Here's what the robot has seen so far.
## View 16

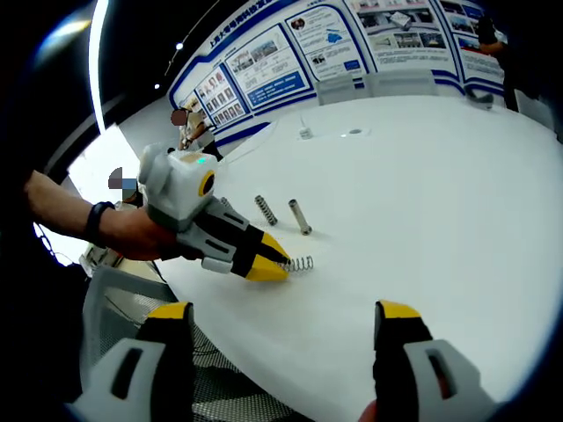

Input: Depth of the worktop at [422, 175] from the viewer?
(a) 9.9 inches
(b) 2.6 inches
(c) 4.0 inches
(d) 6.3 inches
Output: a
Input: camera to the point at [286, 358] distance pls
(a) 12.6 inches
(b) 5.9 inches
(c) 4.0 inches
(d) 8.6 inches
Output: b
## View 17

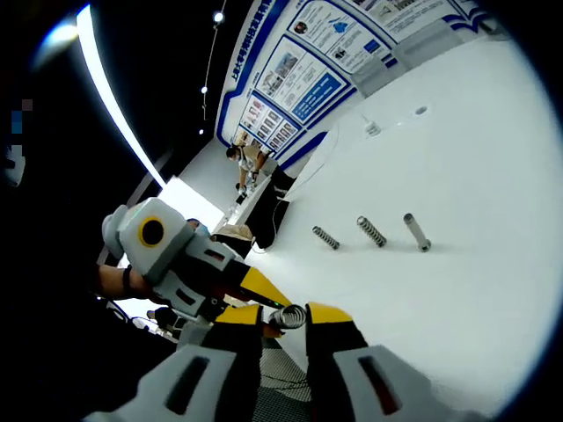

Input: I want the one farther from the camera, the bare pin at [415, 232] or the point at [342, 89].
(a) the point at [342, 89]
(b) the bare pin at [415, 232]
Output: a
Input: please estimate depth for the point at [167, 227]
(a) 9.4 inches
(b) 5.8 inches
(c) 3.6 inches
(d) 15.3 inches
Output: b
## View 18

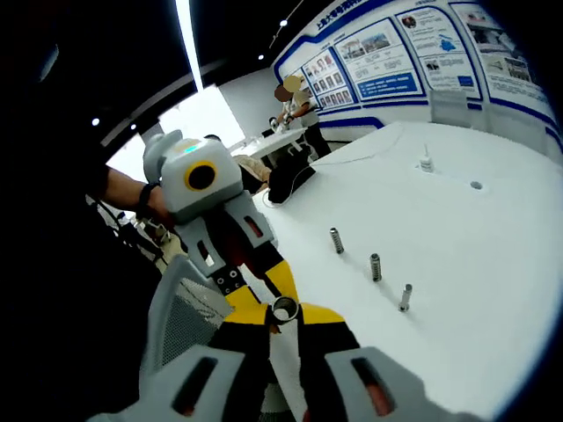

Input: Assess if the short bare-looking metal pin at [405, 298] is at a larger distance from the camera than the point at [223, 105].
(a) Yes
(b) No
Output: b
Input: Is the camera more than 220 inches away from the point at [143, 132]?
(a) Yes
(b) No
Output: b
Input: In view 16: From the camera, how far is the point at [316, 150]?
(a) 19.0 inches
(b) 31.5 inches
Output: a
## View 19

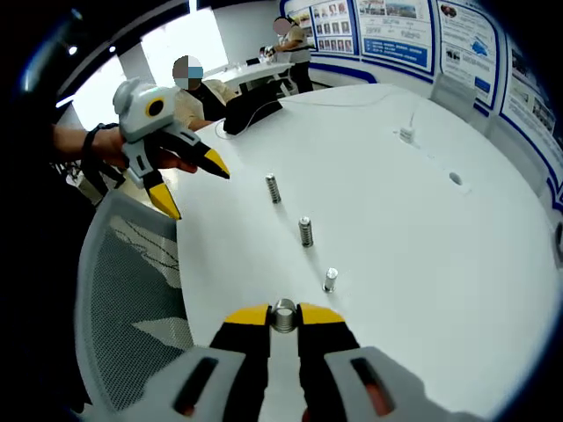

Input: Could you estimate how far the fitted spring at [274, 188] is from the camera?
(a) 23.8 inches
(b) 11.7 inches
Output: b
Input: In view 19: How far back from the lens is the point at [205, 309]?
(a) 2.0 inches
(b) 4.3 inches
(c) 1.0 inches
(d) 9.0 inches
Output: d
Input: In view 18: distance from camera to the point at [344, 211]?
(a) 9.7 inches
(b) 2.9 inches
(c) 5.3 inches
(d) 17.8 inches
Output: d
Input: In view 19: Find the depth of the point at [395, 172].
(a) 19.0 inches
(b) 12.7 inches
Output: b
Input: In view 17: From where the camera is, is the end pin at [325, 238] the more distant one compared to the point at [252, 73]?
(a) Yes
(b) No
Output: b
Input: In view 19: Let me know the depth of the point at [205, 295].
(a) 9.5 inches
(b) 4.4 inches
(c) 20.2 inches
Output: a
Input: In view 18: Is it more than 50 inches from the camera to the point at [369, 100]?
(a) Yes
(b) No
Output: a
